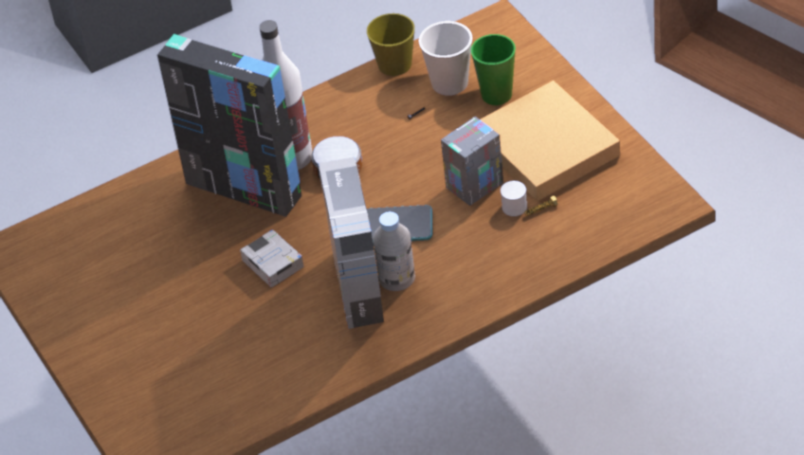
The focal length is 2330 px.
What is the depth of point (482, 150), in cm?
384.4
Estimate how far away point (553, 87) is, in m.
4.03
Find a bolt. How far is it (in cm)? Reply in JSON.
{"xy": [542, 206], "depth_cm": 387.6}
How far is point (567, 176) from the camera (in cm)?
390.7
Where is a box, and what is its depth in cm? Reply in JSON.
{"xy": [351, 242], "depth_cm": 360.0}
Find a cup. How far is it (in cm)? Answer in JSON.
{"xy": [447, 56], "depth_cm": 401.2}
